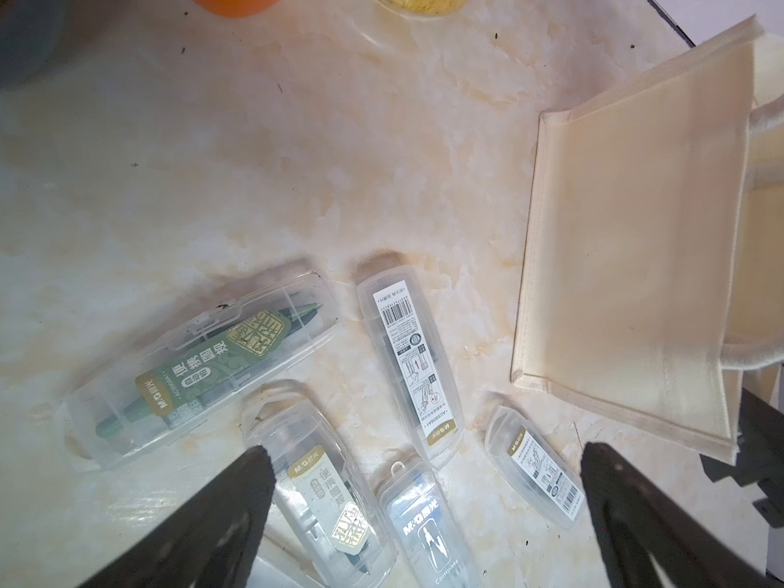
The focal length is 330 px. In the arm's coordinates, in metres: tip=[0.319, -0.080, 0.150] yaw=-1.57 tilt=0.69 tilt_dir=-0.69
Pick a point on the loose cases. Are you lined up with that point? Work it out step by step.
Loose cases: pixel (409, 365)
Spot straight below the gripper: (326, 373)
Offset right in the image ≈ 0.052 m
Offset up in the image ≈ 0.003 m
Image right, in the arm's axes = (cos(yaw), sin(yaw)) = (cos(-1.57), sin(-1.57)) = (0.001, -1.000)
Image up, in the arm's axes = (-sin(yaw), cos(yaw)) = (1.000, 0.001)
Move = offset right * image right + offset up * image up = 0.052 * (0.001, -1.000) + 0.003 * (1.000, 0.001) = (0.003, -0.052) m
Goal = tip + move = (0.319, -0.080) + (0.003, -0.052) = (0.322, -0.132) m
Distance to move = sqrt(0.003^2 + (-0.052)^2) = 0.052 m
Lined up (within 0.02 m)? 0.052 >= 0.02, so no
